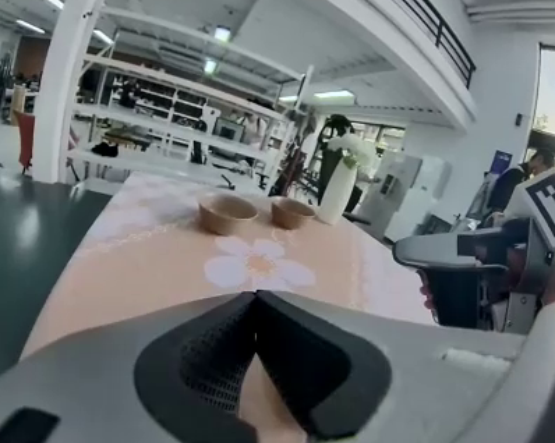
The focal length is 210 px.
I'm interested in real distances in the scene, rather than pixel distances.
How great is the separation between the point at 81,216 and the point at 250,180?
1.655 m

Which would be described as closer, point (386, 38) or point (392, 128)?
point (386, 38)

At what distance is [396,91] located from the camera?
3156mm

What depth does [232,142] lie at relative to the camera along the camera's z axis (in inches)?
81.80

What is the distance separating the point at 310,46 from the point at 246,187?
2.633 meters

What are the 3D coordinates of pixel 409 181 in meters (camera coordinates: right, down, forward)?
(2.413, -0.648, 3.529)

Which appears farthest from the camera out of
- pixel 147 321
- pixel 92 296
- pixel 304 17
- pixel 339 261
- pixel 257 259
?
pixel 304 17

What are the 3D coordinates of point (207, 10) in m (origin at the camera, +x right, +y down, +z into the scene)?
(-1.000, -3.153, 2.093)

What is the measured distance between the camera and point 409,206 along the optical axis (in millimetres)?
3458

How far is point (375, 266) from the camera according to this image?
473 mm

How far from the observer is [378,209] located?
158.09 inches

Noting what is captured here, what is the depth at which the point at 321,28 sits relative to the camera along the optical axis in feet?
6.817

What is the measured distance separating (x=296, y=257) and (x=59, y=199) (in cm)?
182.8

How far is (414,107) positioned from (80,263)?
501.7 centimetres

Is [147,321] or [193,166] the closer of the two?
[147,321]

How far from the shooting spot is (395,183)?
3.753 metres

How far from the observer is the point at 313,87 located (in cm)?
407.5

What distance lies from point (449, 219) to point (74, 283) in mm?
4378

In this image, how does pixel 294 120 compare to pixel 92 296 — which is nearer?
pixel 92 296

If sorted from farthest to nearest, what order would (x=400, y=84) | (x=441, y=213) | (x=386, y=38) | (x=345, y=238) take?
(x=441, y=213) → (x=400, y=84) → (x=386, y=38) → (x=345, y=238)

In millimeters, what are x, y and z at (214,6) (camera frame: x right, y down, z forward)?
(-845, -3054, 1973)

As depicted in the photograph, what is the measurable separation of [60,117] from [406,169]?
486.9cm

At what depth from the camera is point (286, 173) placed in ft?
8.309
